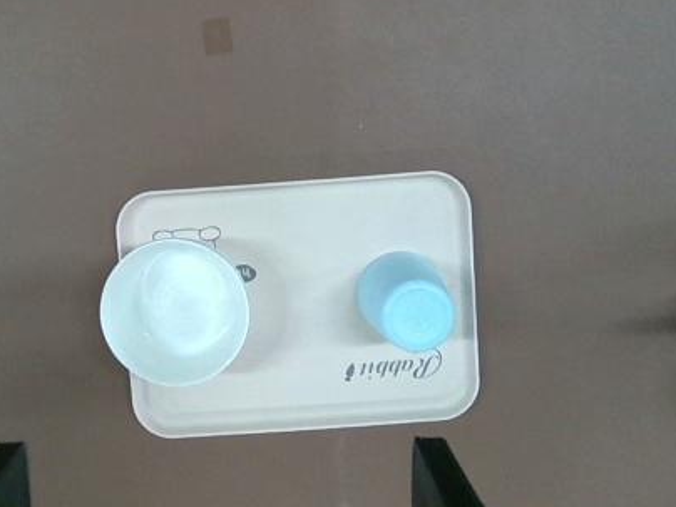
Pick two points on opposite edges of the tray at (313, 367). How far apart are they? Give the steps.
Real span: about 21.9 cm
Opposite edges: (291, 183), (308, 428)
Span in the image = sqrt((308 - 291)^2 + (428 - 183)^2) = 246 px
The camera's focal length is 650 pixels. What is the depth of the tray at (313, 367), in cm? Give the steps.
Depth = focal length * real span / span in the image = 650 * 21.9 / 246 = 57.9 cm
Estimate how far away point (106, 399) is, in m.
0.58
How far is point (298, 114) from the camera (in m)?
0.56
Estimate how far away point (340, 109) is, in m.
0.56
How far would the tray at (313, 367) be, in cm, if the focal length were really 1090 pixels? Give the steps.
Depth = focal length * real span / span in the image = 1090 * 21.9 / 246 = 97.0 cm
